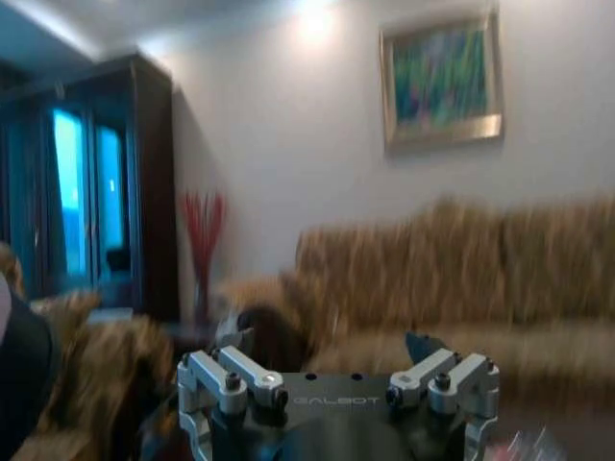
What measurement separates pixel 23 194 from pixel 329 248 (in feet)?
8.78

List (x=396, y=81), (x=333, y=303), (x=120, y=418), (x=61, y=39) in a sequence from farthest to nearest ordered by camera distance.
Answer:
(x=61, y=39) → (x=396, y=81) → (x=333, y=303) → (x=120, y=418)

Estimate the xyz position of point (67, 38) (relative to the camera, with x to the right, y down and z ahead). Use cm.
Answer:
(-202.3, -123.1, 259.4)

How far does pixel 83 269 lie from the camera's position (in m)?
2.46

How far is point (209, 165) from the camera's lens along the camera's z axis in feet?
8.66

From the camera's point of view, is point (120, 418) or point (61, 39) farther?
point (61, 39)

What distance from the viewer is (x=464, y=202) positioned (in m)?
2.09

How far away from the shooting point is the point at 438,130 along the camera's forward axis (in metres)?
2.15

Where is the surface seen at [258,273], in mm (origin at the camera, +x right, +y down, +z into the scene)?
(-412, 221, 2466)

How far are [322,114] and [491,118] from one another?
1158 mm

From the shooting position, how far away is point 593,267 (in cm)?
159.3

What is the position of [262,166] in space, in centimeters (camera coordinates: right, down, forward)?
(-37.9, -41.4, 250.0)

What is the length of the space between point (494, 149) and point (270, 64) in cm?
171.3

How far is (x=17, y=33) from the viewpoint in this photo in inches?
97.23

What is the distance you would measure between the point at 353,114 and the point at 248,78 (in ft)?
2.99

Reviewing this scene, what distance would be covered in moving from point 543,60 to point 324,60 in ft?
4.76

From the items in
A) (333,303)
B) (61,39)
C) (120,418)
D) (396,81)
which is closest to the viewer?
(120,418)

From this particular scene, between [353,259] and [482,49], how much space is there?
1367 mm

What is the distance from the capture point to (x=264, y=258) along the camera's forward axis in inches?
96.82

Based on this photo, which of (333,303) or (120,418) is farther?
(333,303)

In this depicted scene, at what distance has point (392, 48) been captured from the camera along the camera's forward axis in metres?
2.23

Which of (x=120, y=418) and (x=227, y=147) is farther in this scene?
(x=227, y=147)

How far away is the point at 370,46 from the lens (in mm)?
2298
